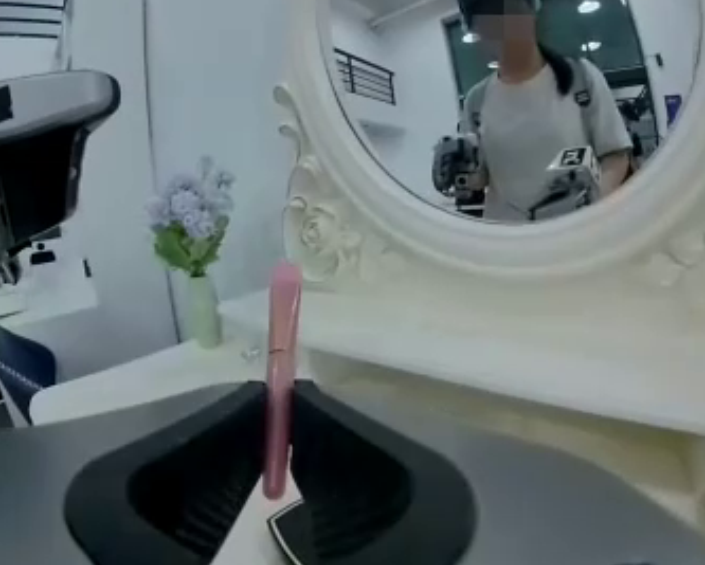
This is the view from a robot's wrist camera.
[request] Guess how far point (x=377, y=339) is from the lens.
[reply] Looks like 331 millimeters.
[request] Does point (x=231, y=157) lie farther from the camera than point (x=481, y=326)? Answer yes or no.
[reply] yes
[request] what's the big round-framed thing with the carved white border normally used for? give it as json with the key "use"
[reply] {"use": "looking at your reflection"}
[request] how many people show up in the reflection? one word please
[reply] one
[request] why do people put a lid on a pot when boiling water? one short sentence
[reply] it traps the heat so the water boils faster.
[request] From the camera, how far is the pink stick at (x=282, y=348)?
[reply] The pink stick at (x=282, y=348) sits about 112 millimeters away.
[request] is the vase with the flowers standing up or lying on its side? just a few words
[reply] standing upright
